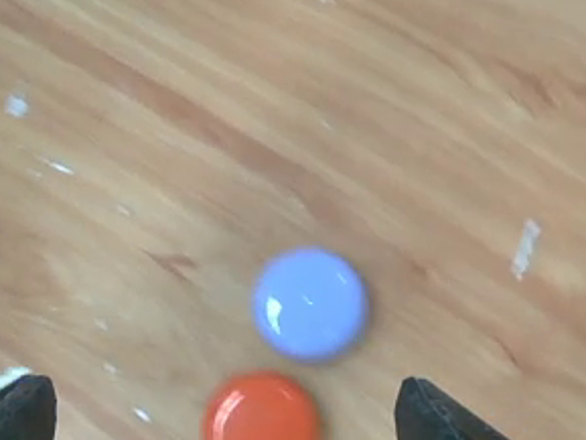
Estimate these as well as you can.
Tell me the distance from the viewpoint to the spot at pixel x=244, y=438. 322 millimetres
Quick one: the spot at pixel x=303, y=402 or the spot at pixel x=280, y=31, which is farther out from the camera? the spot at pixel x=280, y=31
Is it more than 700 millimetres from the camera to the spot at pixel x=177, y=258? no
